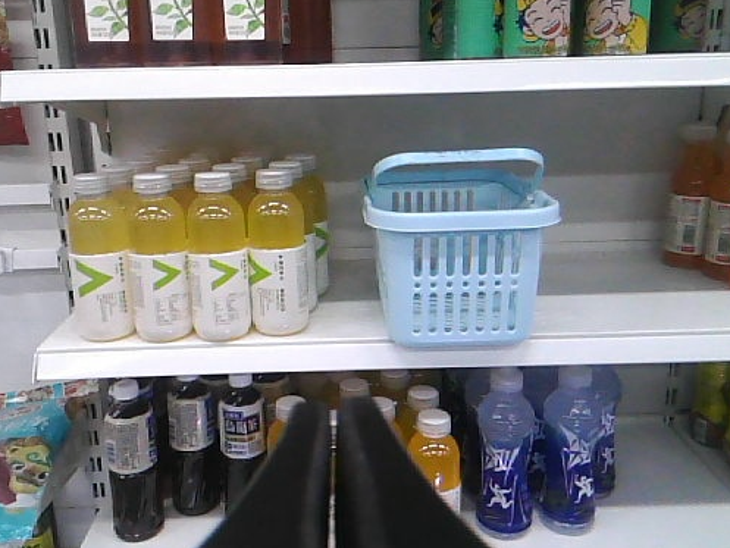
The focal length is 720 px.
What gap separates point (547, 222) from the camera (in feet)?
2.369

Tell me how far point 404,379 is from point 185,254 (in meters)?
0.342

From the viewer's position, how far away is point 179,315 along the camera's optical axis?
758 mm

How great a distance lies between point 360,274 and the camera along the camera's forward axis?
104.3 centimetres

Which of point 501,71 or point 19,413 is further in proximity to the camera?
point 19,413

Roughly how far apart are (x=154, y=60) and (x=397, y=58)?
402 mm

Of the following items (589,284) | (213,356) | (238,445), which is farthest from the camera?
(589,284)

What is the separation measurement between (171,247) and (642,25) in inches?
21.31

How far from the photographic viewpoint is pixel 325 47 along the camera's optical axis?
978mm

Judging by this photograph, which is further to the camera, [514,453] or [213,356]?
[514,453]

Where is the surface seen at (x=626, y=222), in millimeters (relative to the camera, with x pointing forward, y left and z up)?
(1134, -397, 78)

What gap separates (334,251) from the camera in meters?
1.118

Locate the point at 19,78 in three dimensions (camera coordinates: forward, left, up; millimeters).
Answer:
(686, 332, 188)

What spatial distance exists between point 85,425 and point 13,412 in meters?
0.086

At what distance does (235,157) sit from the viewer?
94.5cm

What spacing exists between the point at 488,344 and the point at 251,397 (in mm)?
270

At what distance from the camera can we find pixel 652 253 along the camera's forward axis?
3.668ft

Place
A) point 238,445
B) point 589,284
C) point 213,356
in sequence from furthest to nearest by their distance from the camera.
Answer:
point 589,284 → point 238,445 → point 213,356

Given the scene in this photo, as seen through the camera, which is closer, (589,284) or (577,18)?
(577,18)

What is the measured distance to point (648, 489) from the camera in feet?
3.422

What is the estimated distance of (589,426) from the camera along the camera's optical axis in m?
0.922

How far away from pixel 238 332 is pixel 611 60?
1.485 feet

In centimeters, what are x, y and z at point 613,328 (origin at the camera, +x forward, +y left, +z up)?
(83.4, -27.7, -6.1)
